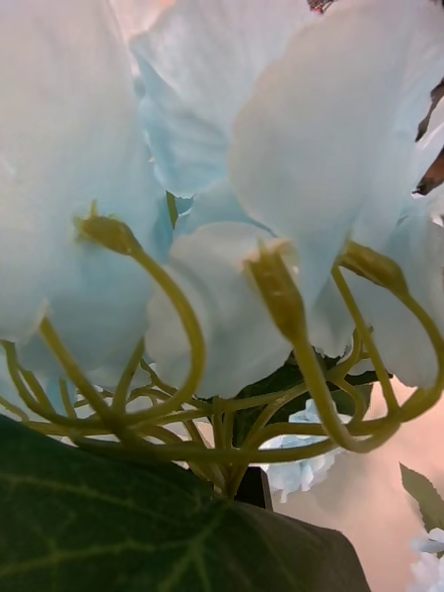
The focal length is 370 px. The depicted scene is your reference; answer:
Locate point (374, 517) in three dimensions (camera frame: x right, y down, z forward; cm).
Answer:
(15.0, 21.1, 34.5)

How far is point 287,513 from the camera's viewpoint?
396mm

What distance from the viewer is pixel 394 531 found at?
1.077 feet

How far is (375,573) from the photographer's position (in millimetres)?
319

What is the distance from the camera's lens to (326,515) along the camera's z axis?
1.215ft

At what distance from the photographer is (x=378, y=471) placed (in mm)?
367

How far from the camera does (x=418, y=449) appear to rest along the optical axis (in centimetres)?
35.7

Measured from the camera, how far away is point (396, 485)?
1.147ft

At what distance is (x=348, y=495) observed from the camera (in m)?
0.37

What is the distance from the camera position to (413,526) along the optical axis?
0.32 meters
